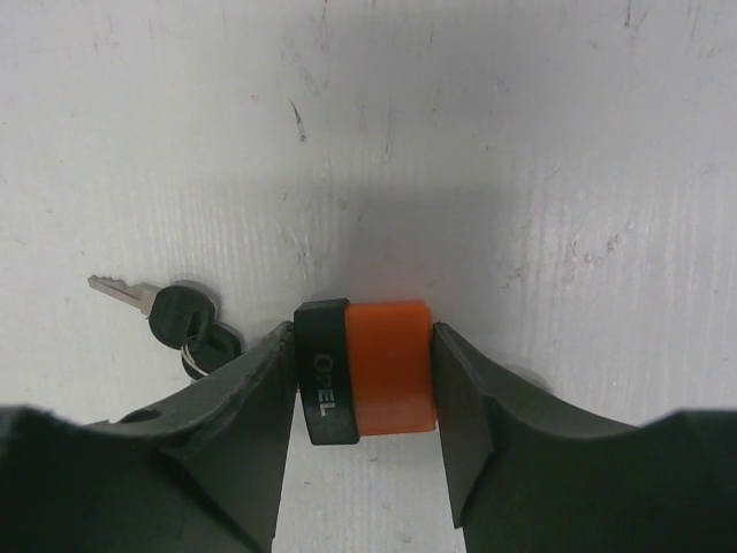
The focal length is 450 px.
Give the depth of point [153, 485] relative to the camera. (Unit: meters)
0.053
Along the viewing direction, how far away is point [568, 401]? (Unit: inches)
5.9
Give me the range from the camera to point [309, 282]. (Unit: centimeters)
15.6
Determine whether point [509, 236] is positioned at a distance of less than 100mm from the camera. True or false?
false
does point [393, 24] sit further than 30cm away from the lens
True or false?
false
